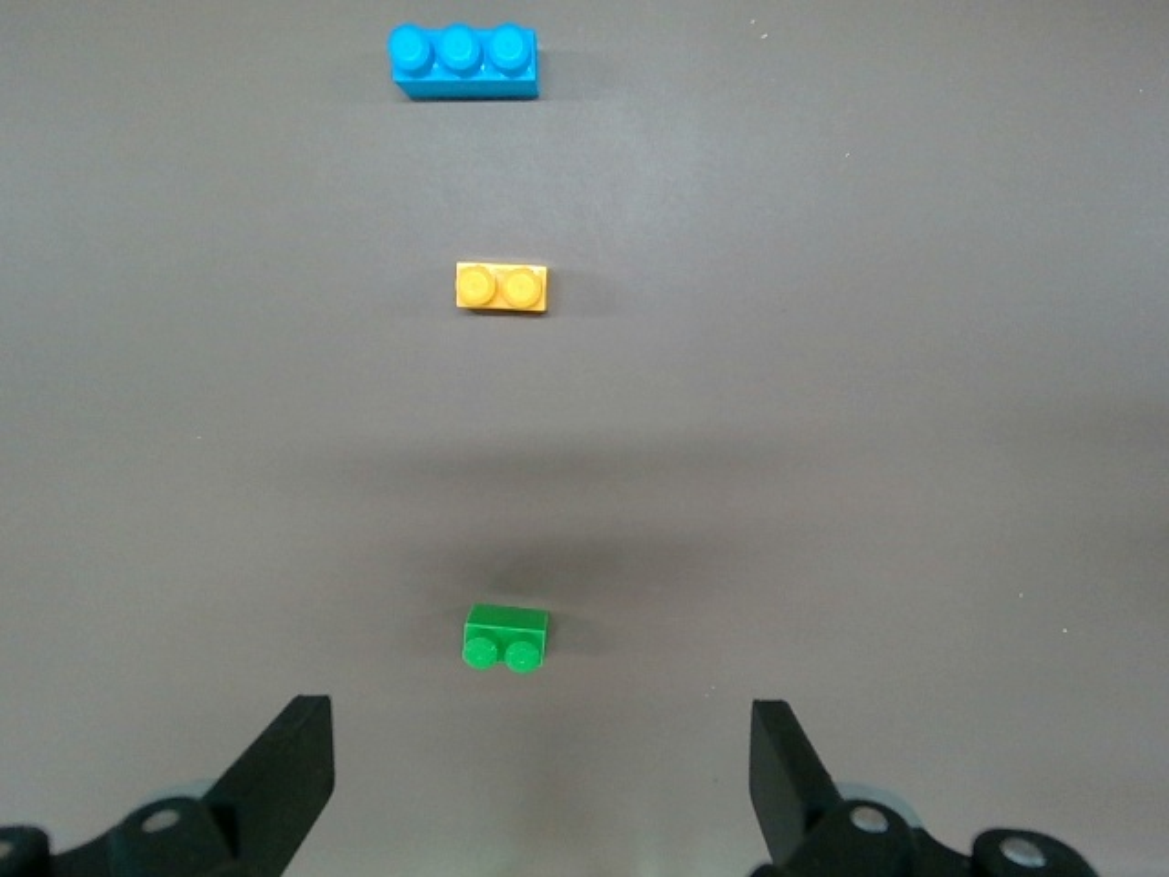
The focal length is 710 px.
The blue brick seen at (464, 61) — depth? 45.0 cm
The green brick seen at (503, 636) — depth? 54.4 cm
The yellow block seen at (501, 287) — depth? 49.0 cm
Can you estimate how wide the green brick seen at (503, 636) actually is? 4.5 cm
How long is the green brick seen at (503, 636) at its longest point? 6.4 cm
